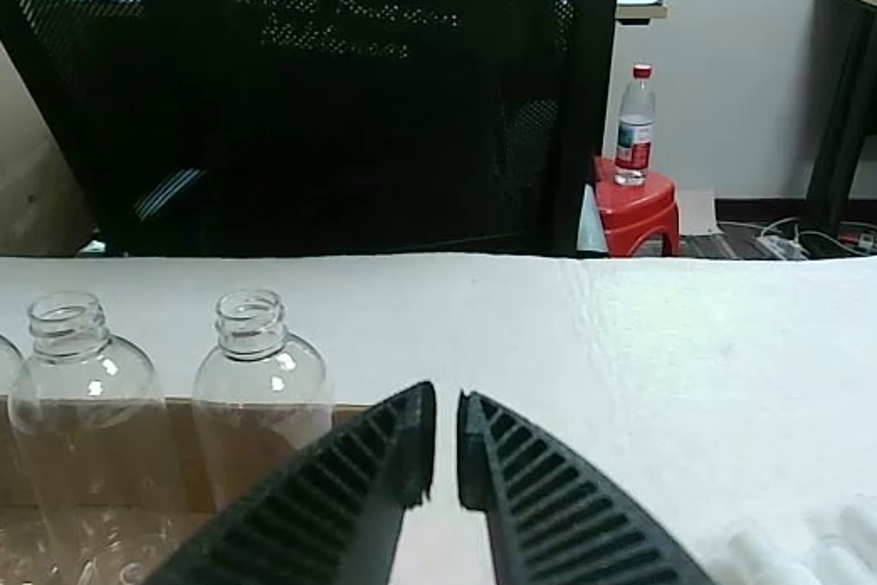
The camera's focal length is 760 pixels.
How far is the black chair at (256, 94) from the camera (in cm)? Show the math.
Actual span ≈ 45.4 cm
Edges: (28, 88), (604, 104)
Span in the image = √((604 − 28)² + (104 − 88)²) = 576 px
Distance from the camera = focal length × actual span ÷ span in the image = 760 × 45.4 ÷ 576 = 59.9 cm
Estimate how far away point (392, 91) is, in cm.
57.3
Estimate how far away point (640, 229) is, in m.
1.472
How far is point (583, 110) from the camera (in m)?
0.594
